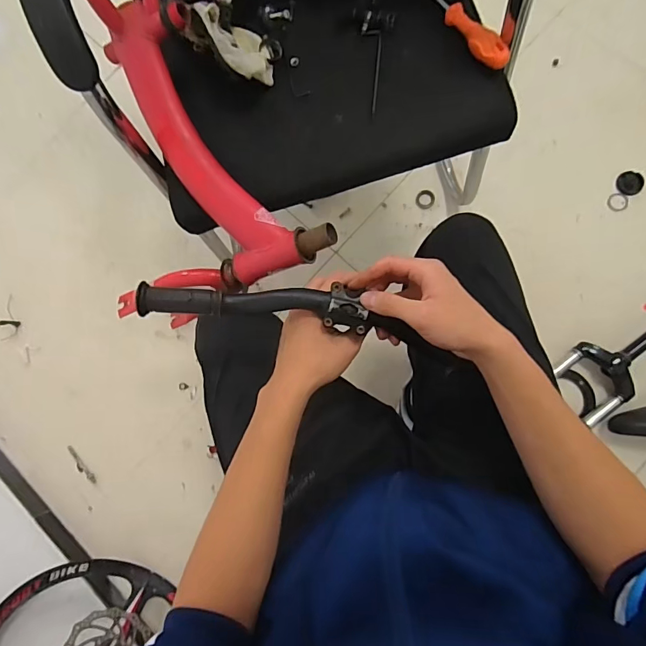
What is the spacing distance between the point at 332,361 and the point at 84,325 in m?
0.91

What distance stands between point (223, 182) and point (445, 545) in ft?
1.56

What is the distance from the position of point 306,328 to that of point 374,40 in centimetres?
42.0

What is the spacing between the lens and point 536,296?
97.2 cm

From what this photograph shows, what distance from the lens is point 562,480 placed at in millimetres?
350

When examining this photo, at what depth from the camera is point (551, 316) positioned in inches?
37.44

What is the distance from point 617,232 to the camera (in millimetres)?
954

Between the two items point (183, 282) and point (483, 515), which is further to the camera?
point (183, 282)

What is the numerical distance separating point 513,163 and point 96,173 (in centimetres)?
103.9

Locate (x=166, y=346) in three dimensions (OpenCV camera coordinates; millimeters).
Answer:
(-390, 60, 1052)

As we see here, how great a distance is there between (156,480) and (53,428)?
29.6 cm

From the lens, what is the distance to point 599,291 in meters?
0.94

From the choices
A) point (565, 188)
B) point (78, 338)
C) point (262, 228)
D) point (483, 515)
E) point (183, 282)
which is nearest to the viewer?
point (483, 515)

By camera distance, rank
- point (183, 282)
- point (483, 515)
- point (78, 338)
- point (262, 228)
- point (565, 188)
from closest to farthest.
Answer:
point (483, 515) < point (262, 228) < point (183, 282) < point (565, 188) < point (78, 338)

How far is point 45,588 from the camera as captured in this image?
2.709 ft

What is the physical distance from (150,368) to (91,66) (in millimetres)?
735

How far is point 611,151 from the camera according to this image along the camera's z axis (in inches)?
37.81

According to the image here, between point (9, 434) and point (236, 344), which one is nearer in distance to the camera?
point (236, 344)

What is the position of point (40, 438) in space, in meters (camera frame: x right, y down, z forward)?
(-0.698, 0.285, 1.042)

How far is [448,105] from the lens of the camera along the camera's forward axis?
1.804ft

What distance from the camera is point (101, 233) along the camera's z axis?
108.9cm

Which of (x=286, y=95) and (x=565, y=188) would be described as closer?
(x=286, y=95)

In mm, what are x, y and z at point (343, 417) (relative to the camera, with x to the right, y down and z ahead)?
(26, 120, 535)
